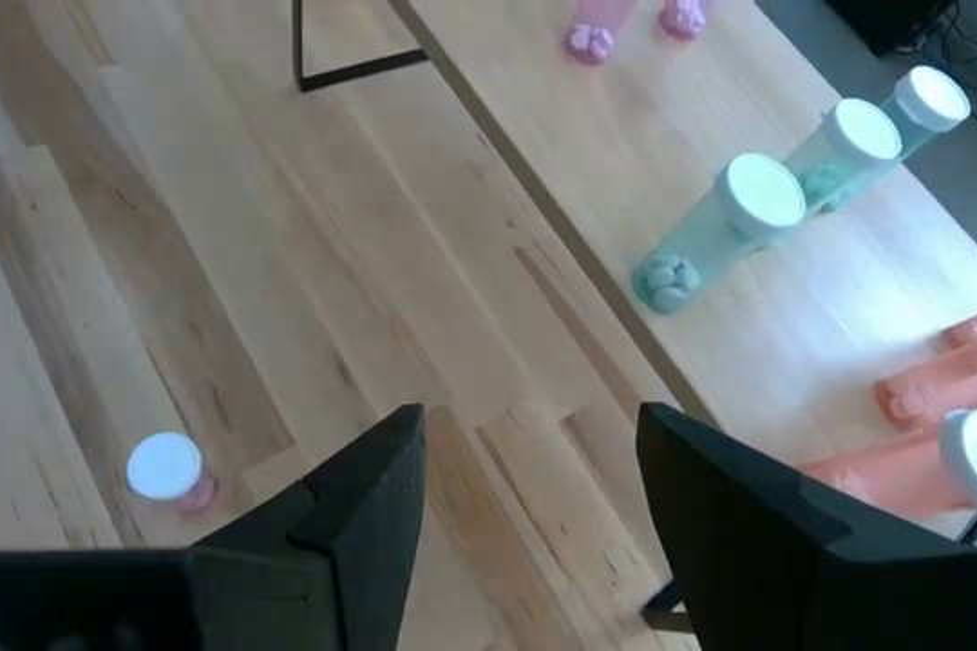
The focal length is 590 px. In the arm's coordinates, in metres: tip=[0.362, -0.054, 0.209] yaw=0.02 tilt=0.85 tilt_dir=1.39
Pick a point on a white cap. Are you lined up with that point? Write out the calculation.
White cap: pixel (167, 454)
Going straight down, the gripper lands at: (411, 550)
Gap right in the image ≈ -0.107 m
Gap up in the image ≈ 0.026 m
Image right, in the arm's axes = (cos(yaw), sin(yaw)) = (cos(0.02), sin(0.02)) = (1.000, 0.020)
Image up, in the arm's axes = (-sin(yaw), cos(yaw)) = (-0.020, 1.000)
Move = gap right × image right + gap up × image up = -0.107 × (1.000, 0.020) + 0.026 × (-0.020, 1.000) = (-0.108, 0.024) m
New position = tip + move = (0.362, -0.054) + (-0.108, 0.024) = (0.254, -0.030) m
Distance to move = √((-0.108)² + 0.024²) = 0.111 m
Lined up (within 0.02 m)? 0.111 ≥ 0.02, so no
